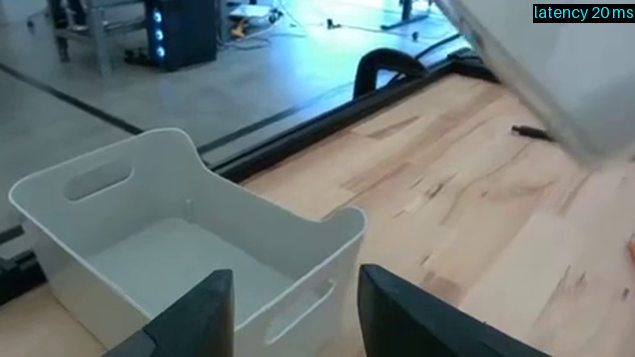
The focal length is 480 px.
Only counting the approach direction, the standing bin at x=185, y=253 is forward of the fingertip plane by two hundred thirty-eight millimetres.
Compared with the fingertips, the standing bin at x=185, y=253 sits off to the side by sixty millimetres left.
